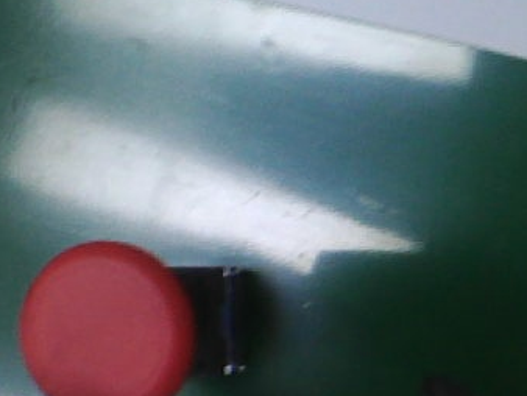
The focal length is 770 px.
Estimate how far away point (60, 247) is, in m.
0.238
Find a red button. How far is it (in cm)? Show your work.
Position in the image: (108, 329)
Opposite edges: (19, 332), (194, 332)
Size in pixels = 194 - 19 = 175 px
Physical size ≈ 3.3 cm
Depth = focal length × physical size / size in pixels = 770 × 3.3 / 175 = 14.5 cm
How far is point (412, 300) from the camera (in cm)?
21.1
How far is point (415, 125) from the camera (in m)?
0.214
